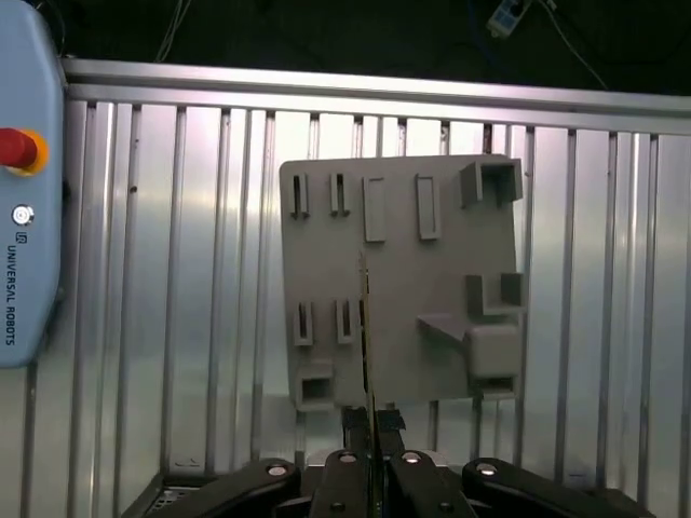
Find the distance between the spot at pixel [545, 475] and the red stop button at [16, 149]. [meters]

0.519 meters

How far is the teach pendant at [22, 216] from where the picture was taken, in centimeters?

33.5 centimeters

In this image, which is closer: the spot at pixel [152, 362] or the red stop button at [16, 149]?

the red stop button at [16, 149]

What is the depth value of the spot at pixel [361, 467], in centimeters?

11.0 centimeters

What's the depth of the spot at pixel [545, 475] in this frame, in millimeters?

387 millimeters

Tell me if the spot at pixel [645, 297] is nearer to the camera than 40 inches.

yes

